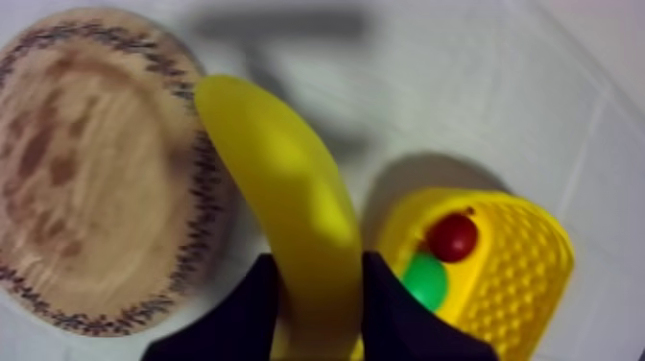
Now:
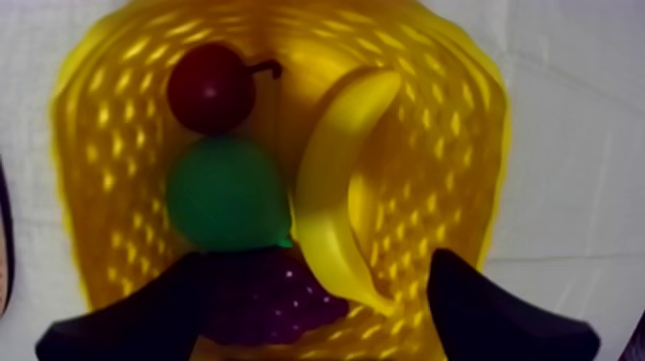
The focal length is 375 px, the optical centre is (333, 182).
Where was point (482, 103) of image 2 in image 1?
[560, 263]
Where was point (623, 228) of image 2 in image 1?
[600, 344]
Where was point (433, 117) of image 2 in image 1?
[527, 262]
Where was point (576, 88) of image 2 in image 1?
[592, 248]
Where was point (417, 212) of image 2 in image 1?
[502, 312]
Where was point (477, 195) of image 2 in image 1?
[544, 307]
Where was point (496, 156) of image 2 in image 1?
[560, 290]
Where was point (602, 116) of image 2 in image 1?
[603, 267]
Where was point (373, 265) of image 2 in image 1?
hidden
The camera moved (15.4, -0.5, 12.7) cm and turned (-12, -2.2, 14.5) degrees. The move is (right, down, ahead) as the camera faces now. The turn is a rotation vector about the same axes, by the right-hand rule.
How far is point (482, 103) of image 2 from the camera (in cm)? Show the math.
In image 1: (560, 263)
Lens distortion: too large to triangulate
Estimated depth ≈ 15.5 cm
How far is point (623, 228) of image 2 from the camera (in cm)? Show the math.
In image 1: (600, 344)
Lens distortion: too large to triangulate
Estimated depth ≈ 34.1 cm
